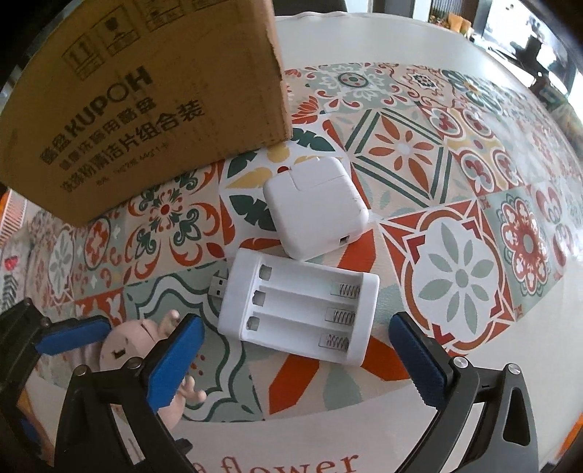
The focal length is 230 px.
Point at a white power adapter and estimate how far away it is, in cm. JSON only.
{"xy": [319, 211], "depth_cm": 10.1}
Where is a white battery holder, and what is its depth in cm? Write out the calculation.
Position in the image: (306, 309)
Opposite edges: (282, 350), (300, 261)
Apparent size = sqrt((300 - 282)**2 + (350 - 261)**2) = 91 px
True size ~ 4.6 cm
Distance = focal length * true size / apparent size = 230 * 4.6 / 91 = 11.6 cm
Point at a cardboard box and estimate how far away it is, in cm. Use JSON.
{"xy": [136, 94], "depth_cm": 7.0}
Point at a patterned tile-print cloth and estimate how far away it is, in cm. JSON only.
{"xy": [468, 179], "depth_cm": 12.8}
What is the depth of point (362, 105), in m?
0.156
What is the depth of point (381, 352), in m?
0.106
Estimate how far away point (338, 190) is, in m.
0.102
